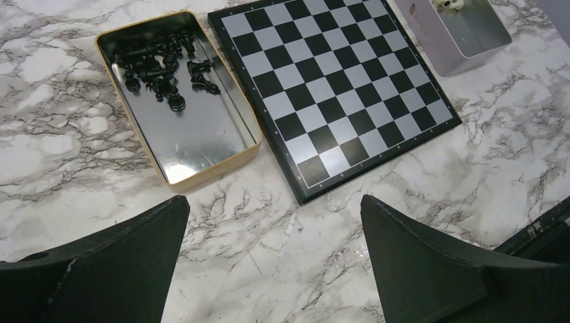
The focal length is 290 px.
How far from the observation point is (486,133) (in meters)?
0.46

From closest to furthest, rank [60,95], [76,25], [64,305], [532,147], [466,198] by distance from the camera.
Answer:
[64,305] < [60,95] < [76,25] < [466,198] < [532,147]

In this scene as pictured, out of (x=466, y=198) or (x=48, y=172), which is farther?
(x=466, y=198)

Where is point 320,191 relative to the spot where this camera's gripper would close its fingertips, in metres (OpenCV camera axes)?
(0.048, 0.013, 0.206)

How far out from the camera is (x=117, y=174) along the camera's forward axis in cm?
32.5

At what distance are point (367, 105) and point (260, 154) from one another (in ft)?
0.54

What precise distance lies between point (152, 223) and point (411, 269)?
91mm

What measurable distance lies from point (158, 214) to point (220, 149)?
0.808 feet

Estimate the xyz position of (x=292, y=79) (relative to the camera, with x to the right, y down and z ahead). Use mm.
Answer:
(7, -113, 387)

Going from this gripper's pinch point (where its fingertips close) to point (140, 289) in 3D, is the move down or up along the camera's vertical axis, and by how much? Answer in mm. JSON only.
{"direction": "down", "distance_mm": 24}

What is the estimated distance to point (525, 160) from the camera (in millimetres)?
460

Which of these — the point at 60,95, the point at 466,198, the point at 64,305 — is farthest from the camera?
the point at 466,198

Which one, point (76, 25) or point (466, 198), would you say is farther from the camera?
point (466, 198)

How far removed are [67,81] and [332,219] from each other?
359 millimetres

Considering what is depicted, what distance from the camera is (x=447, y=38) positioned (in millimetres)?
431

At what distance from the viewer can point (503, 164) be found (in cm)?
44.8

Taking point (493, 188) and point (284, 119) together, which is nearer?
point (284, 119)

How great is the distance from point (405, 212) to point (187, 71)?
1.120ft

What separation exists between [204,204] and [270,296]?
0.13 m

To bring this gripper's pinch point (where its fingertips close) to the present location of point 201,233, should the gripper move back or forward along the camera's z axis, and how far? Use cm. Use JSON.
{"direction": "forward", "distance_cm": 17.9}

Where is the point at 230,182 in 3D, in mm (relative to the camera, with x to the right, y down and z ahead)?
(-69, 20, 350)

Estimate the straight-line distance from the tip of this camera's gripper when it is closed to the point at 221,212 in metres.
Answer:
0.20

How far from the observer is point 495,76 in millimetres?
496

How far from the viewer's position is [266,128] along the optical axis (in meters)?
0.36

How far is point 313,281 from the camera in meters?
0.34

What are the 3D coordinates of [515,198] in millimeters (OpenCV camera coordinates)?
(345, 51, 436)

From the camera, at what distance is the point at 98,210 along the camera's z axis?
0.31m
